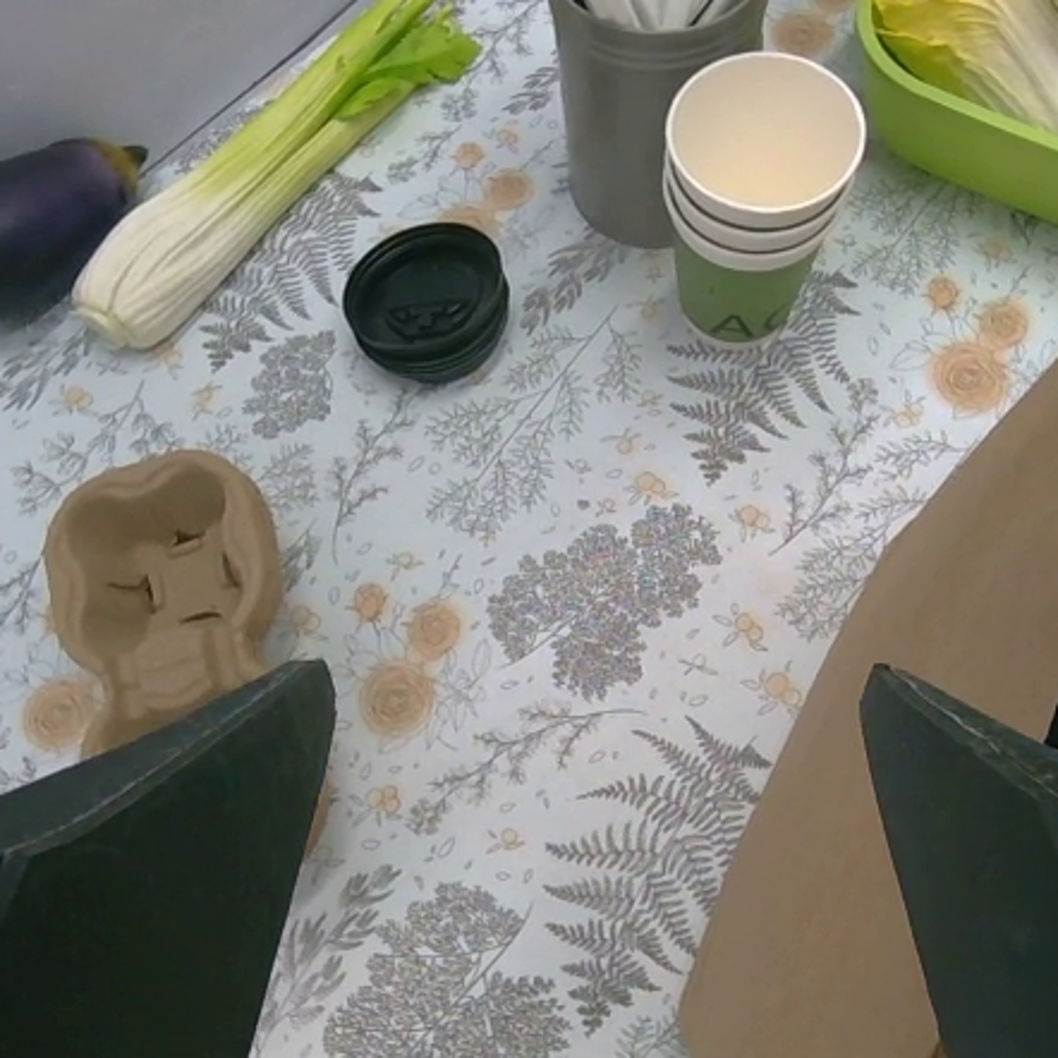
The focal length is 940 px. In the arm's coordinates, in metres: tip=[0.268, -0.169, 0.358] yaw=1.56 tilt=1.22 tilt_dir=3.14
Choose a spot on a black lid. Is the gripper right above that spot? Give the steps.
Black lid: pixel (424, 300)
Where the gripper would land: (618, 836)
Gap right in the picture ≈ -0.111 m
Gap up in the picture ≈ 0.291 m
Picture right, in the arm's axes = (cos(yaw), sin(yaw)) = (cos(1.56), sin(1.56)) = (0.011, 1.000)
Picture up, in the arm's axes = (-sin(yaw), cos(yaw)) = (-1.000, 0.011)
Move = gap right · picture right + gap up · picture up = -0.111 · (0.011, 1.000) + 0.291 · (-1.000, 0.011) = (-0.292, -0.108) m
New position = tip + move = (0.268, -0.169) + (-0.292, -0.108) = (-0.024, -0.277) m
Length of the move = √((-0.292)² + (-0.108)²) = 0.311 m
Lined up (within 0.02 m)? 0.311 ≥ 0.02, so no
